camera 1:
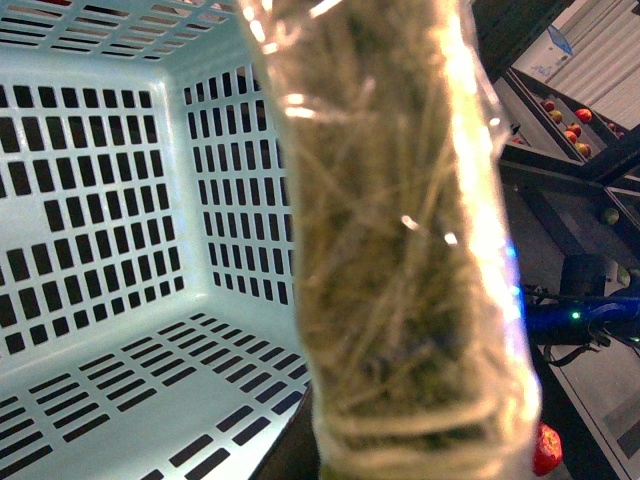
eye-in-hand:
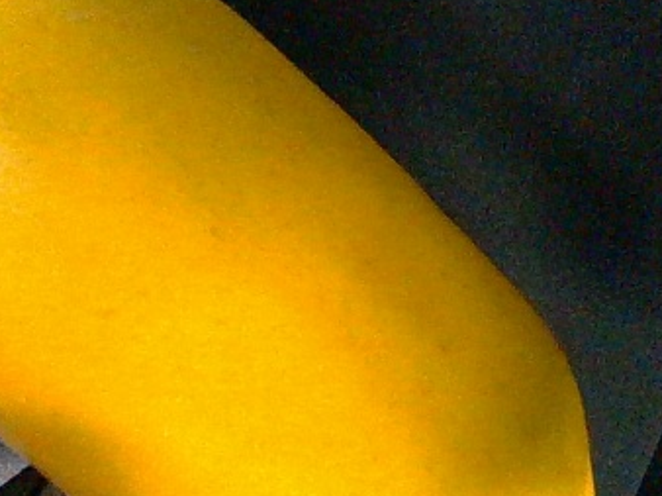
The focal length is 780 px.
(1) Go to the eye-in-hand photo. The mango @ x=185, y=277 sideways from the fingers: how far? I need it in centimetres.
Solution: 1.8 centimeters to the left.
